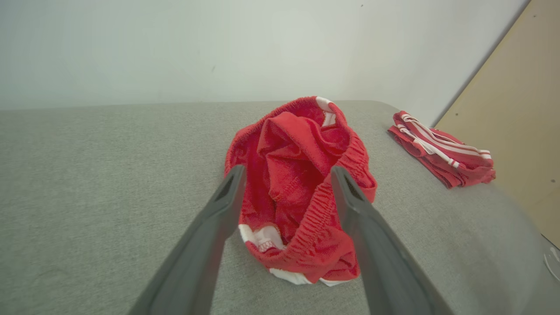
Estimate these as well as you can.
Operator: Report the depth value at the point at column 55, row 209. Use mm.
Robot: 173 millimeters, roughly.
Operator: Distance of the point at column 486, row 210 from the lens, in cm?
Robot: The point at column 486, row 210 sits about 34.3 centimeters away.
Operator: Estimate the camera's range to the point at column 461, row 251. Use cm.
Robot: Looks like 26.5 centimeters.
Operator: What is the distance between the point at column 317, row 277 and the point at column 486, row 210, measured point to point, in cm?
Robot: 36.3 centimeters
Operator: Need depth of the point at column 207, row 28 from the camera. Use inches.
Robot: I'd say 17.5 inches.
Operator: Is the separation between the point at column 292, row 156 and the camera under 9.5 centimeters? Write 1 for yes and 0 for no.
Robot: 0
